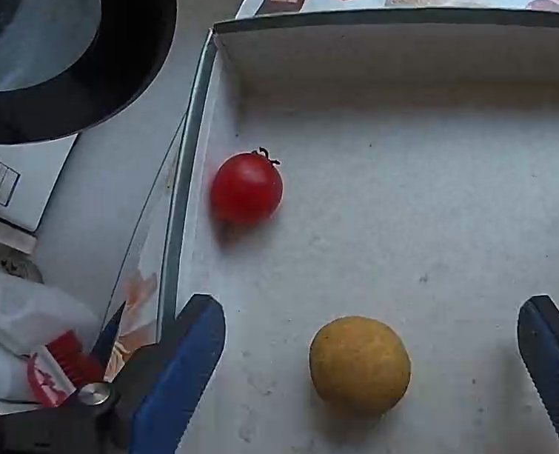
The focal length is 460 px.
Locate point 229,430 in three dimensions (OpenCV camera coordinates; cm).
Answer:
(-1.8, 6.4, 13.4)

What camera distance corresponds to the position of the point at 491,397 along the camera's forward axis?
0.12 m

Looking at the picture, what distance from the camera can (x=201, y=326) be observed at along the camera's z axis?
0.11 meters

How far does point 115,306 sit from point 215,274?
0.70 metres

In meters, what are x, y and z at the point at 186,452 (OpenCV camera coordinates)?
(-0.033, 0.073, 0.133)

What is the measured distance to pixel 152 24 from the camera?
43.7 centimetres

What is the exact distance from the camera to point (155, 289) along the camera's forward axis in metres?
0.16

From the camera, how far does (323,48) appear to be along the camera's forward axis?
140 mm

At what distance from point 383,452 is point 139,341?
0.09 m

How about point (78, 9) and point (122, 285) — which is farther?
point (122, 285)

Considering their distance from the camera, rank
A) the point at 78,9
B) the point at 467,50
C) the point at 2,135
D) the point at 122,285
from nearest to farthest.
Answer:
the point at 467,50 → the point at 78,9 → the point at 2,135 → the point at 122,285

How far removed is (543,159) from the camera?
131mm

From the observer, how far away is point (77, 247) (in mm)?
829

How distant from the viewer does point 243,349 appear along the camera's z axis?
5.52 inches

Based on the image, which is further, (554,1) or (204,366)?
(554,1)

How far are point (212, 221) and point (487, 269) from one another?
87mm

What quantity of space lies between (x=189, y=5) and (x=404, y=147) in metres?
0.96

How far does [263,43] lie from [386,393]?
11.2 cm

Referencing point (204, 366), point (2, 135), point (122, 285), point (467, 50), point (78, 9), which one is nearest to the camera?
point (204, 366)

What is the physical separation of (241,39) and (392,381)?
0.367ft

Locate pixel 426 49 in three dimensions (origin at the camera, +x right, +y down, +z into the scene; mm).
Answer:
(46, -57, 133)

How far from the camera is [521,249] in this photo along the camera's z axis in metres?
0.13

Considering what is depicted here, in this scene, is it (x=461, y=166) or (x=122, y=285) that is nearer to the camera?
(x=461, y=166)
